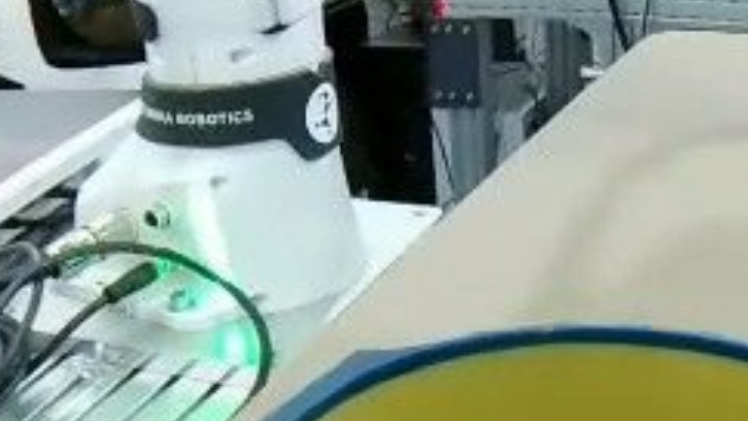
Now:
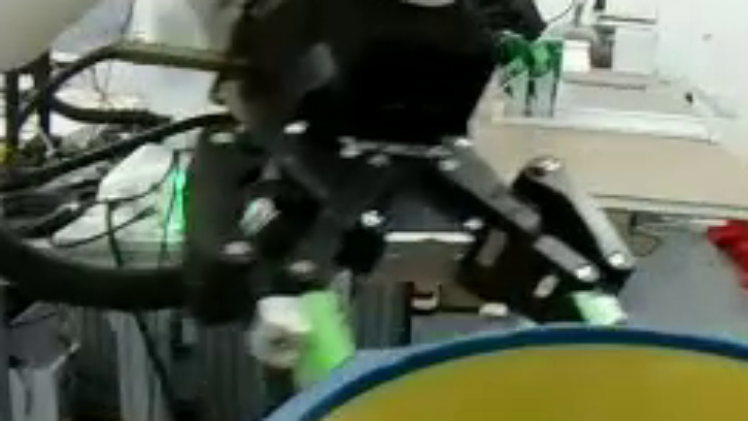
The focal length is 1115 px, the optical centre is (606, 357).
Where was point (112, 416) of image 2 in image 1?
hidden
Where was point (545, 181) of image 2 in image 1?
out of view
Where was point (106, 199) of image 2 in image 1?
out of view
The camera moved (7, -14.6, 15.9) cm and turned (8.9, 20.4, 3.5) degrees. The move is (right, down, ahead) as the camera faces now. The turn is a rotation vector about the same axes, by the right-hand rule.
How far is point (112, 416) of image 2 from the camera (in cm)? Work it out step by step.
Same point in image 1: hidden, so can't triangulate
Estimated depth: about 211.1 cm
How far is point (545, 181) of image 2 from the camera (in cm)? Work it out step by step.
Same point in image 1: out of view, so can't triangulate
Estimated depth: about 38.8 cm
